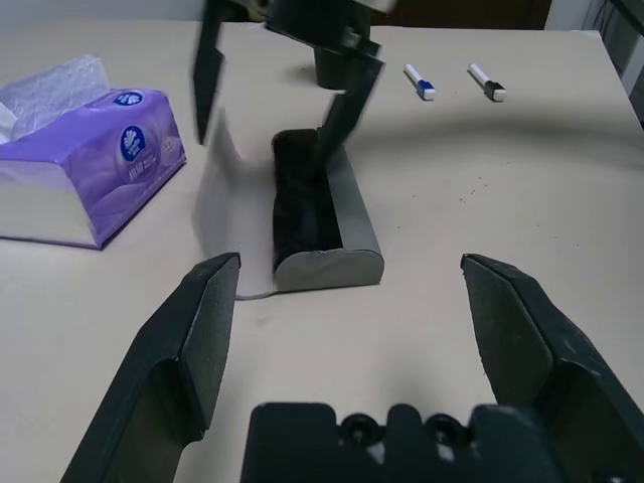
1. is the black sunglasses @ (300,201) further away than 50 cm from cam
Nope.
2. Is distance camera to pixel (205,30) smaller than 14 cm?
Nope.
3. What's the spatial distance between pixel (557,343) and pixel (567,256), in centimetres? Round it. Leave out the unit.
17
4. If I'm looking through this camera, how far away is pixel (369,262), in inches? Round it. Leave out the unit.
8
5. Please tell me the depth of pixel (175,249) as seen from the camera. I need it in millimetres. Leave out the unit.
253
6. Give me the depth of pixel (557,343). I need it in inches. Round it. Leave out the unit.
3
